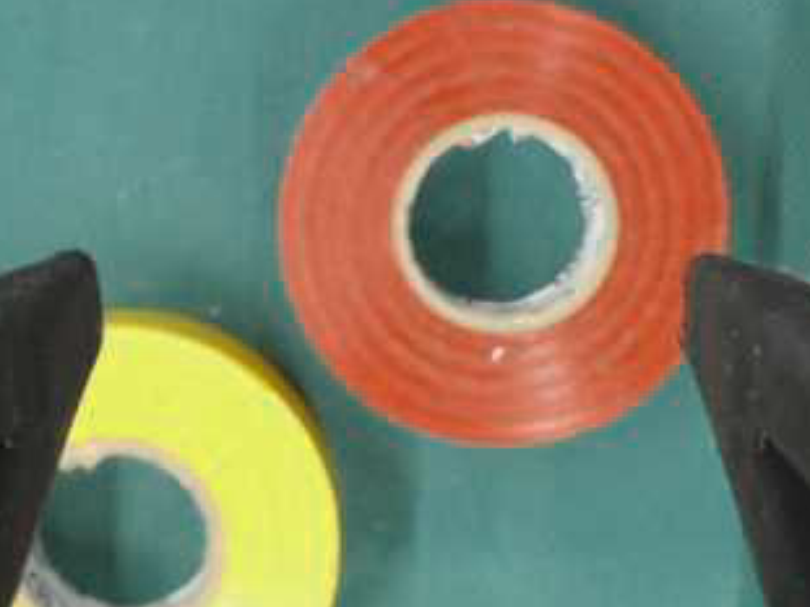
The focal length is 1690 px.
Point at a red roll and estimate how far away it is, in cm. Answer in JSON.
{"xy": [537, 368], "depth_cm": 27.2}
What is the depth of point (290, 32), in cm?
28.0
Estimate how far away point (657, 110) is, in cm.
26.8
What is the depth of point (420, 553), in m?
0.293
